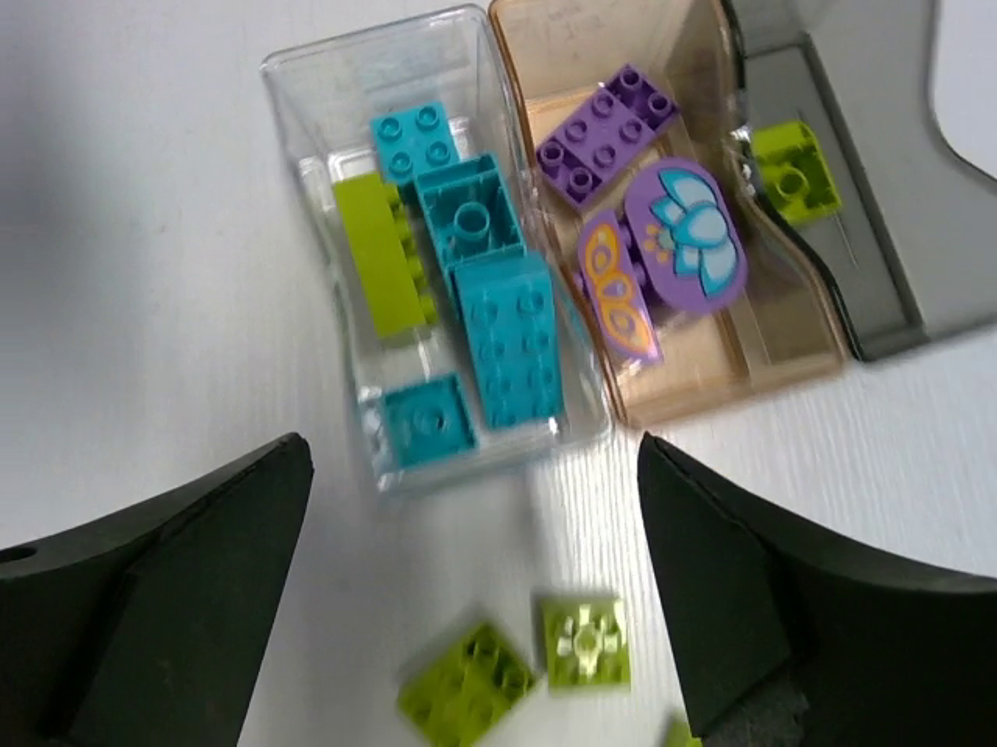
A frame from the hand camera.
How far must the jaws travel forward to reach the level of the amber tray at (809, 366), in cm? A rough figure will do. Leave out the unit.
6

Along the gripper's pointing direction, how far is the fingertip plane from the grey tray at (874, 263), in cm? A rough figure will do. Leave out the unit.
13

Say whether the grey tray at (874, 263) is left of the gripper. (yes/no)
no

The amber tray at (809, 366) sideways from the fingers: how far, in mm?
113 right

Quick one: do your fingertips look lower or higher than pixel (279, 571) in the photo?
higher

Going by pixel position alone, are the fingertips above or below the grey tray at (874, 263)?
below

